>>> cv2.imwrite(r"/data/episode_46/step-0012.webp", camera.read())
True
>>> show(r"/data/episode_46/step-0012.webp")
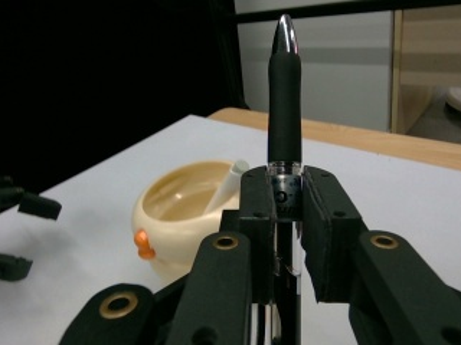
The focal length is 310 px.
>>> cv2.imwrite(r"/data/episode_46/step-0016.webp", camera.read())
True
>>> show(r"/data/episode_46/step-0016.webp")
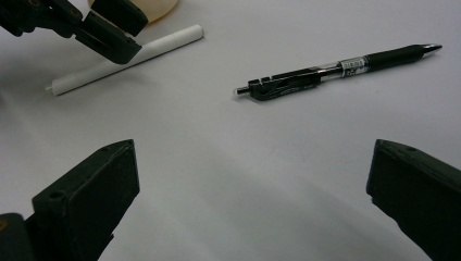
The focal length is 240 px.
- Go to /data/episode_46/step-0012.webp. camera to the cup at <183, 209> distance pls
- 28.0 centimeters
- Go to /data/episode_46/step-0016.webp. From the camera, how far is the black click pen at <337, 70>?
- 16.5 centimeters
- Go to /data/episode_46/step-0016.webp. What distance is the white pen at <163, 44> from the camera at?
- 21.3 centimeters
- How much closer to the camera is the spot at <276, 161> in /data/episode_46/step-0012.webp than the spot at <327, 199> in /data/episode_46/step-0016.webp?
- 2.1 centimeters
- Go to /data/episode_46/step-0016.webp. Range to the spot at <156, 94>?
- 18.8 centimeters
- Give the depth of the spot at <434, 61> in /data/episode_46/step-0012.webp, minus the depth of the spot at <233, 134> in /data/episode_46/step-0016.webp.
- 101.8 centimeters
